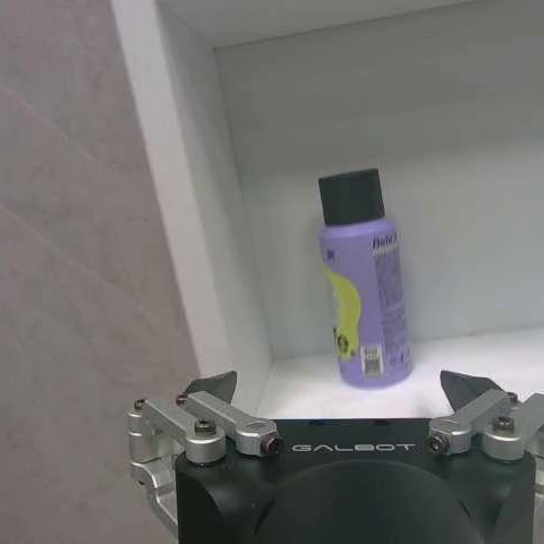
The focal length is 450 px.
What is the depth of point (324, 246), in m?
0.25
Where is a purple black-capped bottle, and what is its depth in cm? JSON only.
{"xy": [366, 281], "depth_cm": 24.4}
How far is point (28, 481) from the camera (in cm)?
37.9
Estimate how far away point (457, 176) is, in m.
0.28
